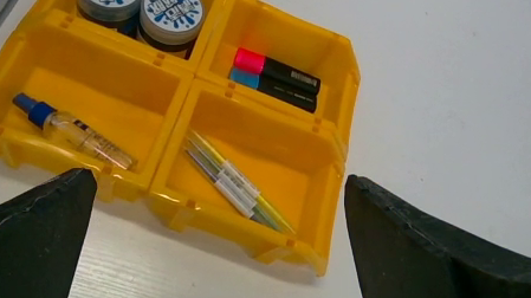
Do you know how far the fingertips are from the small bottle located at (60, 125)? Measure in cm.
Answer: Estimated at 31.0 cm.
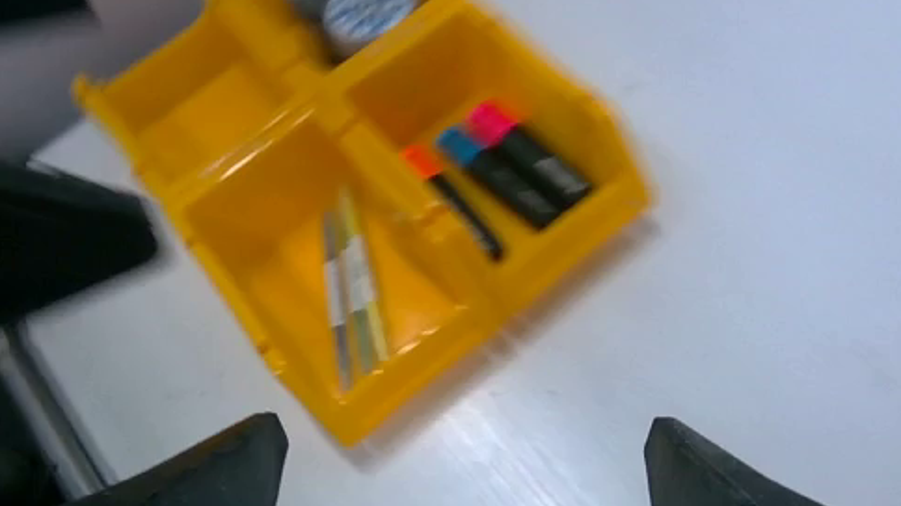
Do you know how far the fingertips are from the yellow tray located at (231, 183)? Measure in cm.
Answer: Estimated at 36.0 cm.
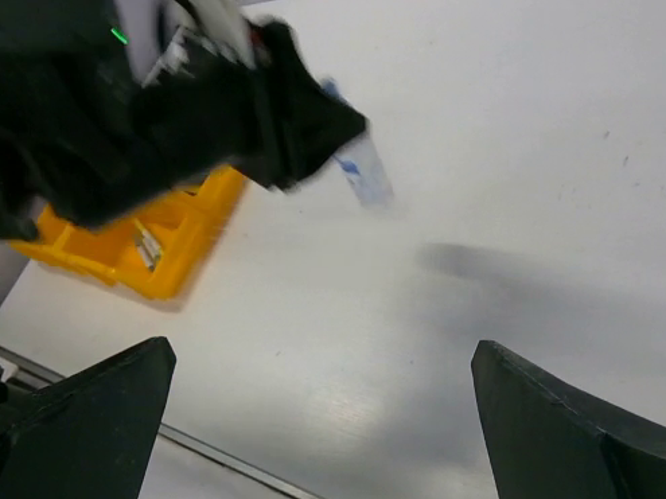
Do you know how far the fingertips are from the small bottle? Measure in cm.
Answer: Estimated at 31.0 cm.
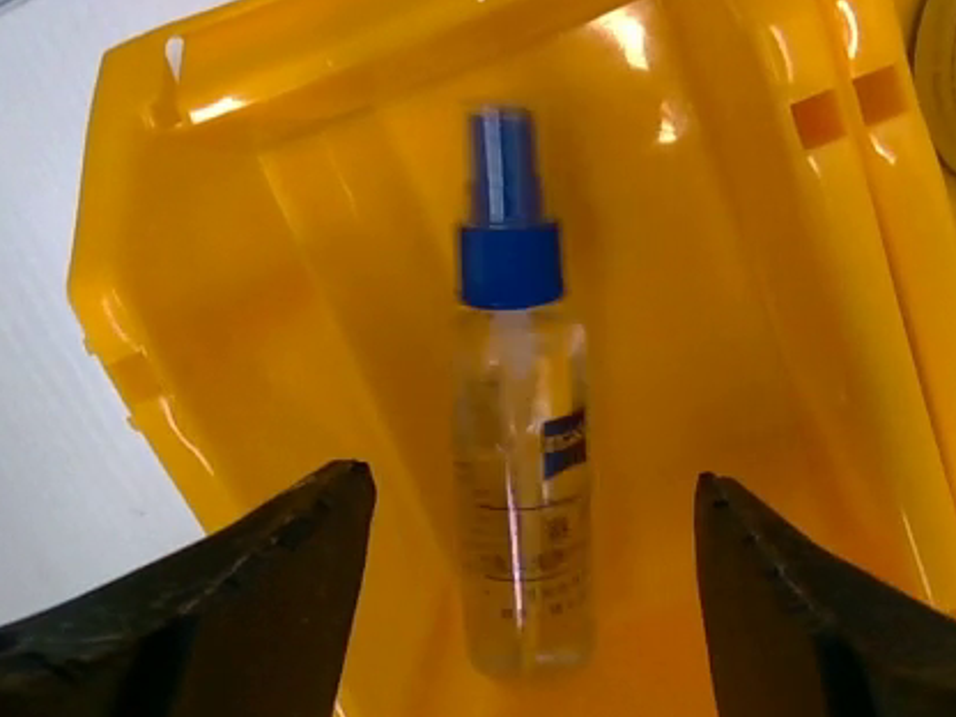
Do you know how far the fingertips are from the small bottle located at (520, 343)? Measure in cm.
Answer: Estimated at 4.5 cm.
